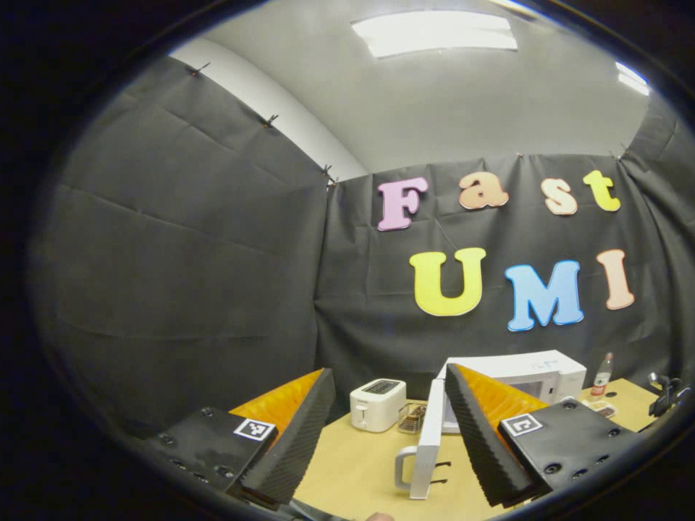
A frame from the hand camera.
Q: In this picture, how far from the camera is pixel [413, 197]?
A: About 121.1 centimetres.
Q: Give the depth of pixel [486, 325] relative to the camera.
A: About 80.2 centimetres.
Q: Distance of pixel [286, 356] relative to pixel [292, 409]?
A: About 97.7 centimetres.
Q: Say the depth of pixel [255, 228].
A: About 97.9 centimetres.
